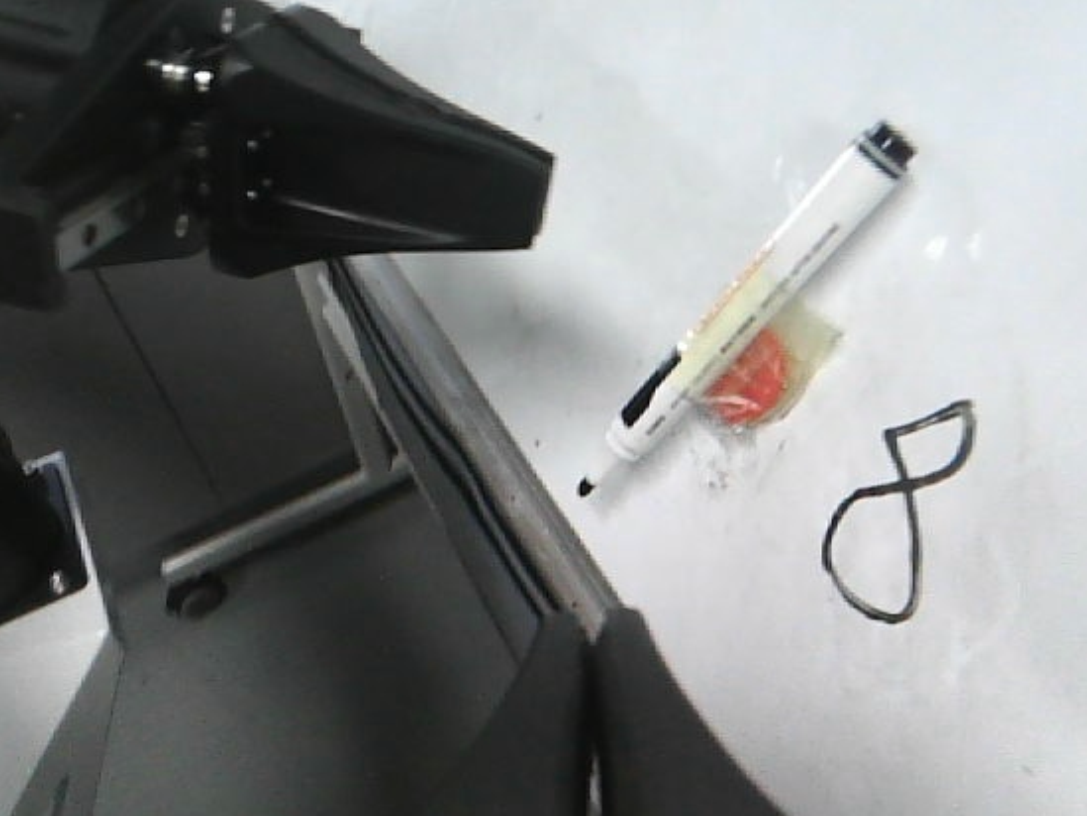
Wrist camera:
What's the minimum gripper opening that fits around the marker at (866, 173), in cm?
1.4 centimetres.
